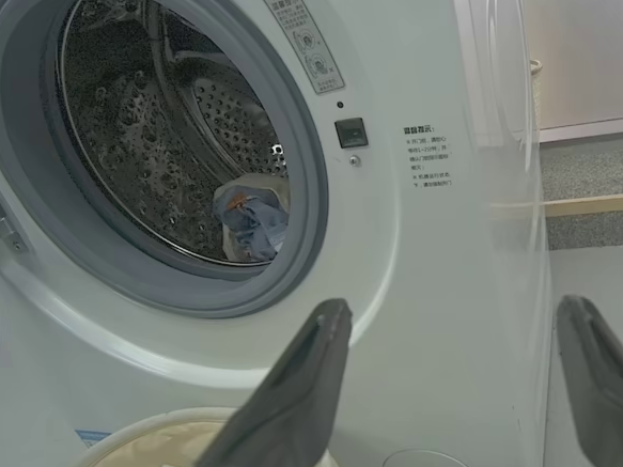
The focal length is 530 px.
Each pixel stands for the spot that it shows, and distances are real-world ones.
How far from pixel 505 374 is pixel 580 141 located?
94.2 centimetres

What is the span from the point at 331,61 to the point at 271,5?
0.184 ft

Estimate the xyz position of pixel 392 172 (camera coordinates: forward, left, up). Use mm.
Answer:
(412, -62, 48)

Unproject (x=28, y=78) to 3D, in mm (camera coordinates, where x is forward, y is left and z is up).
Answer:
(562, 257, 144)

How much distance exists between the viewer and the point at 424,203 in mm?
399

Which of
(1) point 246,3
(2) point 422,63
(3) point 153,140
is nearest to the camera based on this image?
(2) point 422,63

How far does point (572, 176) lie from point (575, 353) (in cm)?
112.0

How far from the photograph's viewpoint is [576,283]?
0.923 m

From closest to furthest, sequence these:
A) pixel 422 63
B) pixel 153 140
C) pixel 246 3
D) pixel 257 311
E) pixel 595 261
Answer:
pixel 422 63 → pixel 246 3 → pixel 257 311 → pixel 153 140 → pixel 595 261

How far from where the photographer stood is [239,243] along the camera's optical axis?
26.74 inches

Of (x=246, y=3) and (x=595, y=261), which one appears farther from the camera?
(x=595, y=261)

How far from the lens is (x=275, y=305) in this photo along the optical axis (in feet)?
1.793

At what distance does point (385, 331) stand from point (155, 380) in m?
0.300

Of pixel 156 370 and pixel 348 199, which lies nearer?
pixel 348 199

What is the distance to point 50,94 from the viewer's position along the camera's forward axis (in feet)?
1.978

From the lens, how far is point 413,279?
0.436 metres

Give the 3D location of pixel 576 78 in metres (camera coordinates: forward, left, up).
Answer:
(1.143, -0.617, 0.375)

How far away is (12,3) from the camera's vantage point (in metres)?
0.488

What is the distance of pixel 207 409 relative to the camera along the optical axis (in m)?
0.611

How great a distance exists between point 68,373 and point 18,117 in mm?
311

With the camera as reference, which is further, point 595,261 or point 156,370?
point 595,261

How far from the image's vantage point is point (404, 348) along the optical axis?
47.6 centimetres

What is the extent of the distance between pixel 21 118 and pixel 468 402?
500 mm
